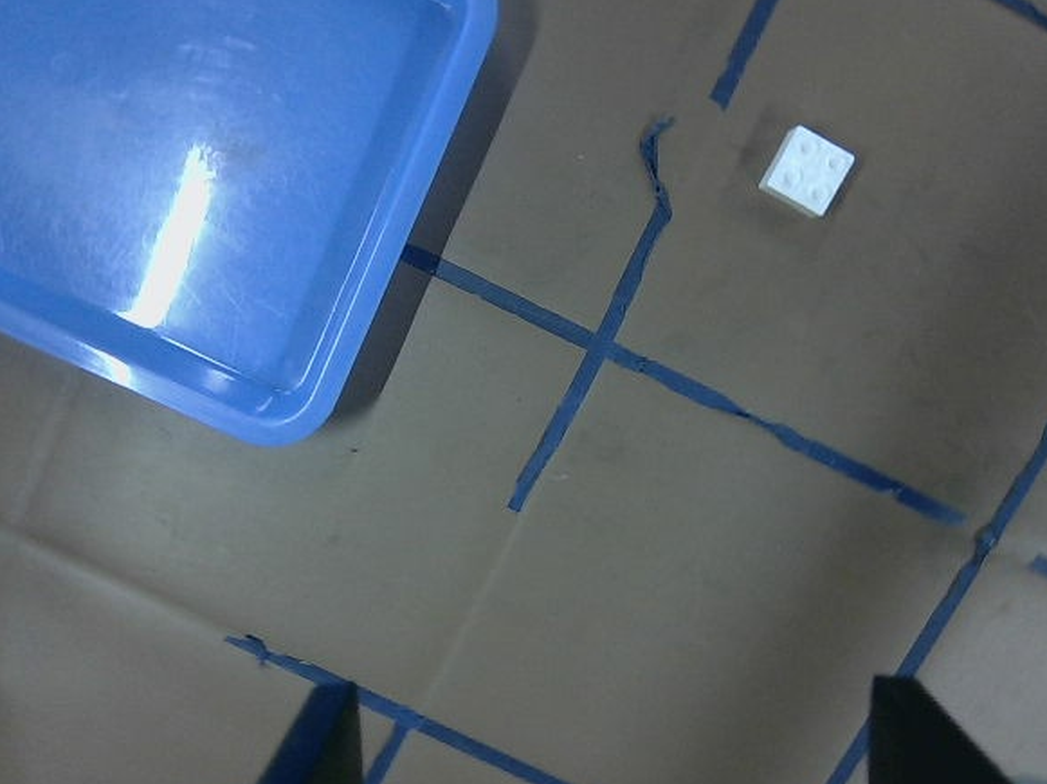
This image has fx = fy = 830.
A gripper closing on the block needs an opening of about 34 mm.
